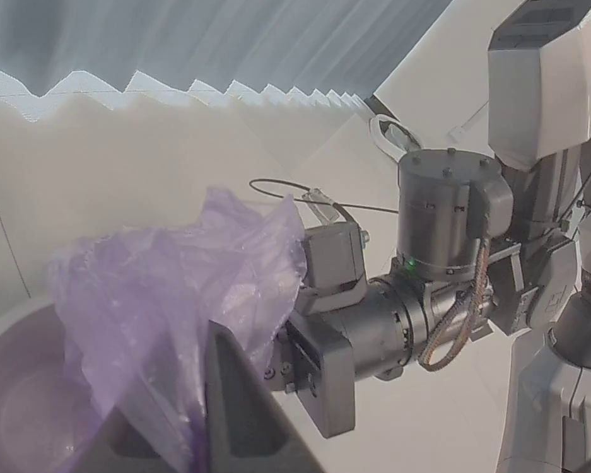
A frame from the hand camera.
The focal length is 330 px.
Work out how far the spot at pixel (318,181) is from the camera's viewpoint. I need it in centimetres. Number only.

116.6

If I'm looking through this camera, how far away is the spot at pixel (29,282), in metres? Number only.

0.398

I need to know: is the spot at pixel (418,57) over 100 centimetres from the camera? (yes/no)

Yes

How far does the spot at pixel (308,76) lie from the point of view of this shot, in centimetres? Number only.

141.1

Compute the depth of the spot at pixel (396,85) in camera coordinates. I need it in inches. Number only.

84.5

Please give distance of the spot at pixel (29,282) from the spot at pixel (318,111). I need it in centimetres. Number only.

150.3

